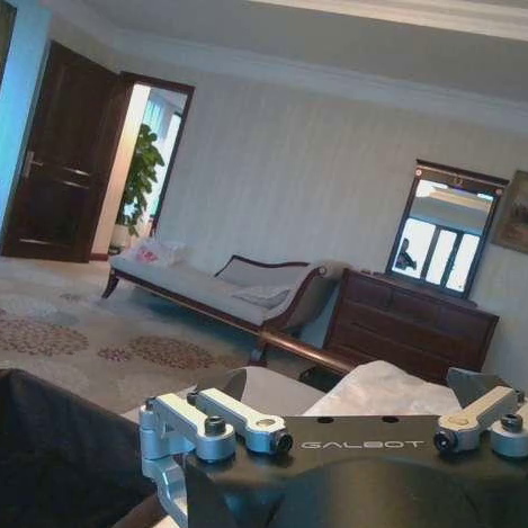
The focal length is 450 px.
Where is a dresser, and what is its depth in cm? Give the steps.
Pixel: (417, 329)
Edges: (334, 310), (485, 352)
Span in the image = √((485 − 334)² + (352 − 310)²) = 157 px
Physical span ≈ 148.8 cm
Distance from the camera = focal length × physical span / span in the image = 450 × 148.8 / 157 = 426.5 cm
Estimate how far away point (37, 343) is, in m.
3.232
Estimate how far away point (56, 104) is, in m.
5.173
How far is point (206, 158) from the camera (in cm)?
550.3
